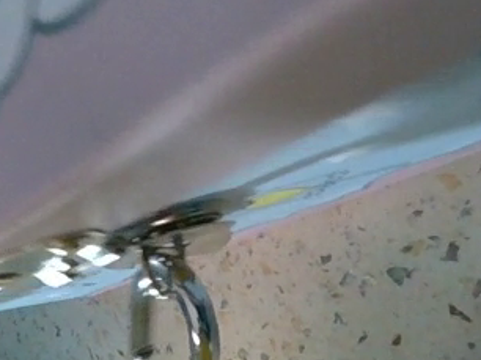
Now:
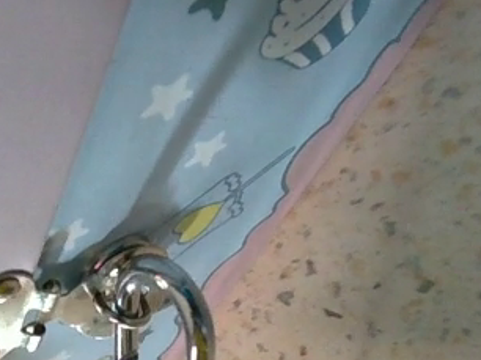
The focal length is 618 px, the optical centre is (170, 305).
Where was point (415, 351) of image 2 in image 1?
out of view
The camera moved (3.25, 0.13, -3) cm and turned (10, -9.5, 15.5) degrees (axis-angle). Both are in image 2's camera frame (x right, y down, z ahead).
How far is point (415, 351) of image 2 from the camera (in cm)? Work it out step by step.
Same point in image 1: out of view, so can't triangulate
Estimated depth ≈ 10.9 cm
